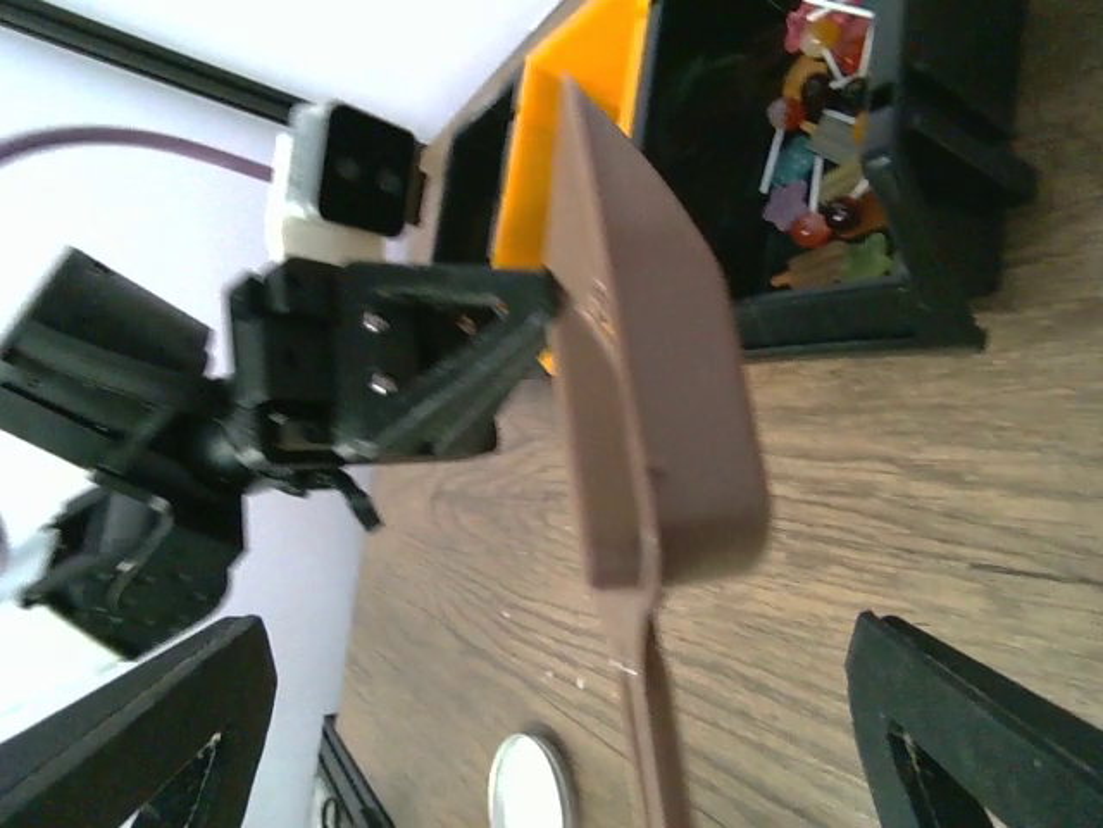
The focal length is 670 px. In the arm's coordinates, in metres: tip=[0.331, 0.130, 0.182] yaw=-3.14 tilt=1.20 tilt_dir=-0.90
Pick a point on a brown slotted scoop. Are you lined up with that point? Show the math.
Brown slotted scoop: pixel (673, 501)
Spot straight below the gripper: (1098, 672)
Error right in the picture: about 0.012 m, ignoring height (the point only appears left of the landing spot because of the viewpoint)
Error up in the picture: about 0.022 m
Picture right, in the arm's axes = (cos(yaw), sin(yaw)) = (cos(-3.14), sin(-3.14)) = (-1.000, -0.002)
Picture up, in the arm's axes = (-sin(yaw), cos(yaw)) = (0.002, -1.000)
Move = error right * picture right + error up * picture up = 0.012 * (-1.000, -0.002) + 0.022 * (0.002, -1.000) = (-0.012, -0.022) m
New position = tip + move = (0.331, 0.130) + (-0.012, -0.022) = (0.319, 0.108) m
Length of the move = sqrt((-0.012)^2 + (-0.022)^2) = 0.025 m
Lined up (within 0.02 m)? 0.025 >= 0.02, so no
